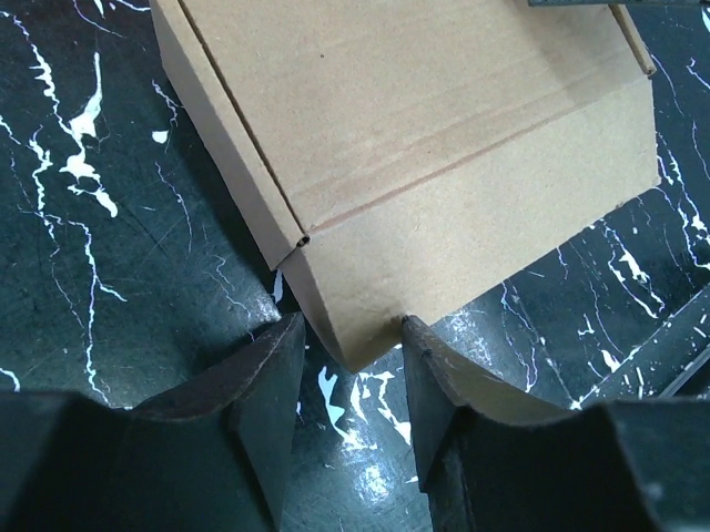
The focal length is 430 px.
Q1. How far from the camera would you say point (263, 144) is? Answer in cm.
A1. 12.8 centimetres.

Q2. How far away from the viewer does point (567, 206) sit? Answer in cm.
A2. 17.4 centimetres.

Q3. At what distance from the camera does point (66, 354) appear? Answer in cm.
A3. 14.7 centimetres.

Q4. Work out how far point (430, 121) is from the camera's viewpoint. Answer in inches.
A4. 5.8 inches.

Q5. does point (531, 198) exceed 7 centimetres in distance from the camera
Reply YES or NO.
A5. YES.

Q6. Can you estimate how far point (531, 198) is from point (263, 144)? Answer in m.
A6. 0.102 metres.

